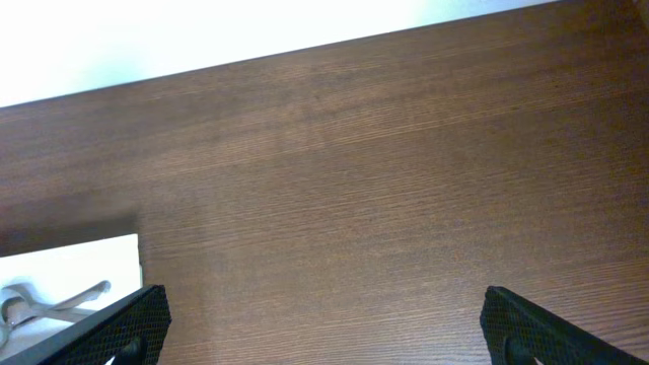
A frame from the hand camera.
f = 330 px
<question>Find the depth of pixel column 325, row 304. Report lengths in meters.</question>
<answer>~0.364 m</answer>
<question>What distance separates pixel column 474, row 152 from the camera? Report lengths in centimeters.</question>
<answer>~39.4 cm</answer>
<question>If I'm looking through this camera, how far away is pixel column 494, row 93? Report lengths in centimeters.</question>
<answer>~41.1 cm</answer>
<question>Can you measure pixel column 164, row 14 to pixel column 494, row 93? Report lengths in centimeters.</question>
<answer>~40.2 cm</answer>
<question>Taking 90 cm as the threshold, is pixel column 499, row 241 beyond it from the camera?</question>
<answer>Nope</answer>
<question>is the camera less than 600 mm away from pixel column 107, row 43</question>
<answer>Yep</answer>
